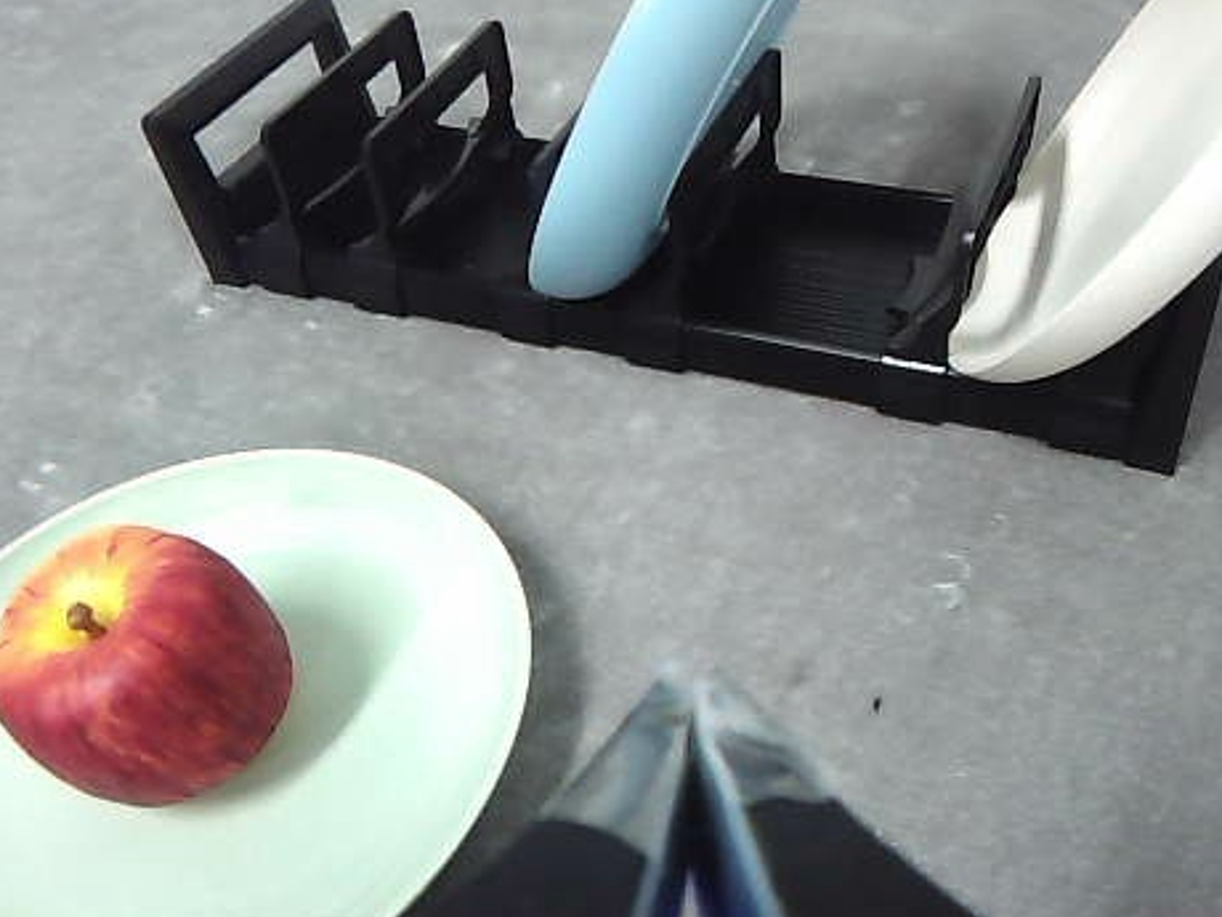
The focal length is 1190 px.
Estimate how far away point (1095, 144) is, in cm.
45.5
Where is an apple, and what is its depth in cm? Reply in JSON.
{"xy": [136, 655], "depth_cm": 29.9}
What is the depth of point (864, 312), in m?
0.460
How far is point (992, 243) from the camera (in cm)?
46.0
